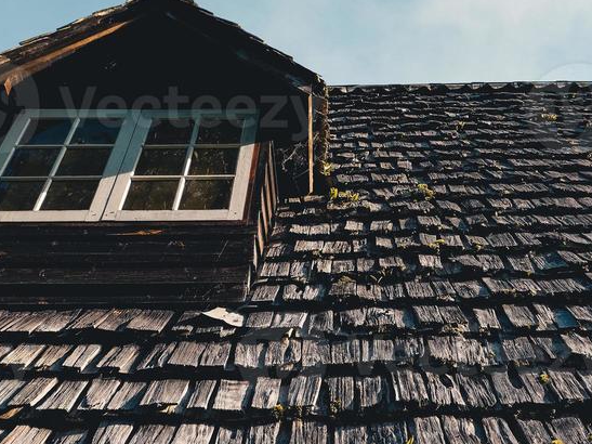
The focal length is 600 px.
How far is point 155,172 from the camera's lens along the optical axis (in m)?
4.46

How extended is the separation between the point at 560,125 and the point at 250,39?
12.4 feet

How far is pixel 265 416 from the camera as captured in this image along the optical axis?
3.11 metres

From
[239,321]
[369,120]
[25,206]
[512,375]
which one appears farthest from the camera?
[369,120]

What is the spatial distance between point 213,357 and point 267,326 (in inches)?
14.7

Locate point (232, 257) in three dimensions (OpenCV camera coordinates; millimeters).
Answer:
(-389, 197, 4033)

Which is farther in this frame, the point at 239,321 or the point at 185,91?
the point at 185,91

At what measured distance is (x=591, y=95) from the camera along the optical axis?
23.5 feet

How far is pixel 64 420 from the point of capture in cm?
324

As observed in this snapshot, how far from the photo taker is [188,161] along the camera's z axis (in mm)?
4480

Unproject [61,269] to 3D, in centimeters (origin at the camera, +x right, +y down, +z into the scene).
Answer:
(-147, 26, 407)

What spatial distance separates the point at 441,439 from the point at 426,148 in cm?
363

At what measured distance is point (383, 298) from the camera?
3.86m

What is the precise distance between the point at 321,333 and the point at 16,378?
165 cm

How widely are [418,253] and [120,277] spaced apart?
2.00 m

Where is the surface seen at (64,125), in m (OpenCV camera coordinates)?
(-1.77, -0.80, 4.80)

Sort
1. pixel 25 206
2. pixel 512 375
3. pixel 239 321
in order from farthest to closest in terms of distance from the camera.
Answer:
pixel 25 206
pixel 239 321
pixel 512 375

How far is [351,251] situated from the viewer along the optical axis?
438cm

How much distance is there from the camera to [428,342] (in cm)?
345

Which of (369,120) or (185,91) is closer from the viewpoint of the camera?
(185,91)

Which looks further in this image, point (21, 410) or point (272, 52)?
point (272, 52)

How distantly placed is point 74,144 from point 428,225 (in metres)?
2.76

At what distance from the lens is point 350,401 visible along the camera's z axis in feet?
10.3
